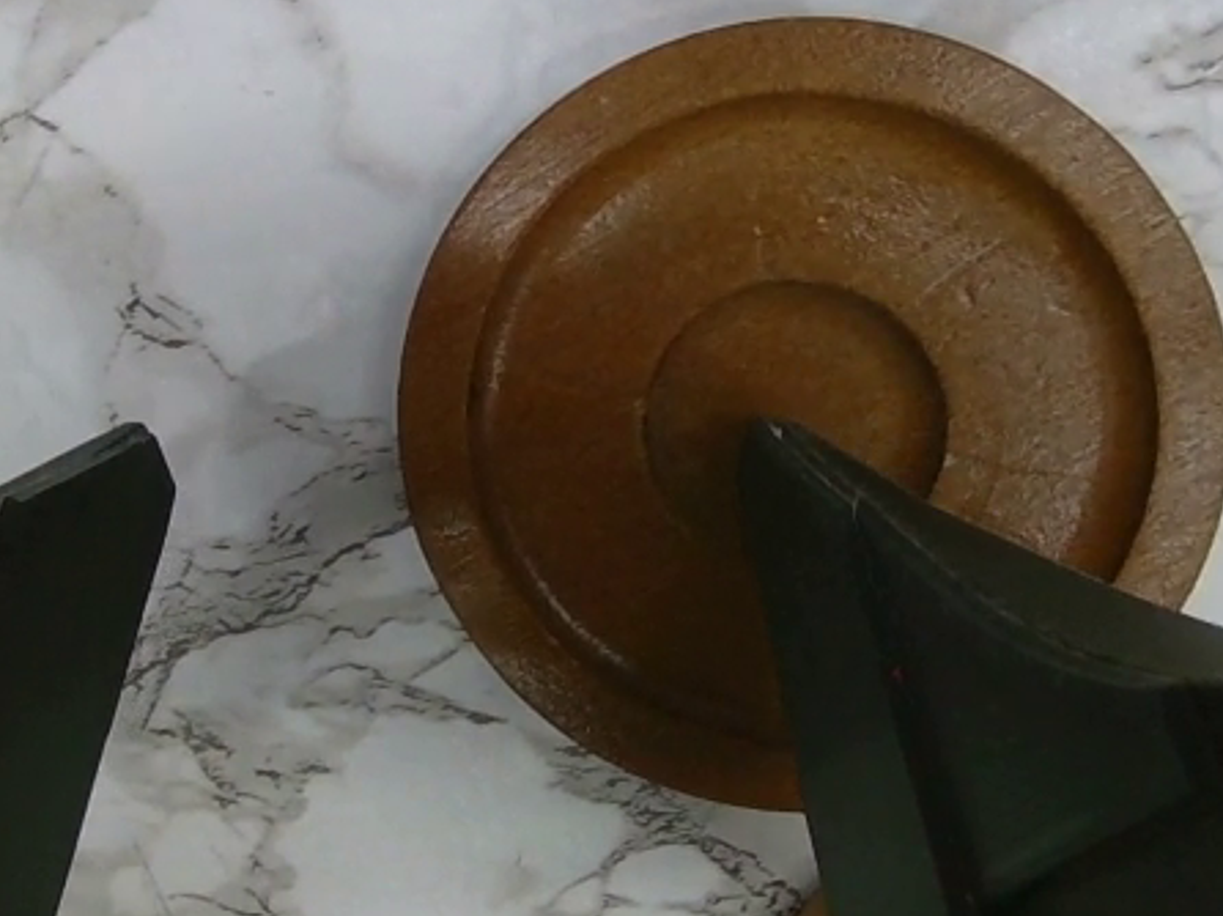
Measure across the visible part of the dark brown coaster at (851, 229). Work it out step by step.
Physical size ≈ 10.9 cm
Edges: (439, 577), (1157, 198)
Size in pixels = √((1157 - 439)² + (577 - 198)²) = 812 px
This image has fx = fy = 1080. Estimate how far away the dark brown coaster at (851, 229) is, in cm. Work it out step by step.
Depth = focal length · physical size / size in pixels = 1080 · 10.9 / 812 = 14.5 cm
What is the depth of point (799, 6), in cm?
14.8
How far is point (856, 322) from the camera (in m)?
0.146
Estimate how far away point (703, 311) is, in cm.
14.9
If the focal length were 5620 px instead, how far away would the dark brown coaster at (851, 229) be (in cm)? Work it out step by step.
Depth = focal length · physical size / size in pixels = 5620 · 10.9 / 812 = 75.4 cm
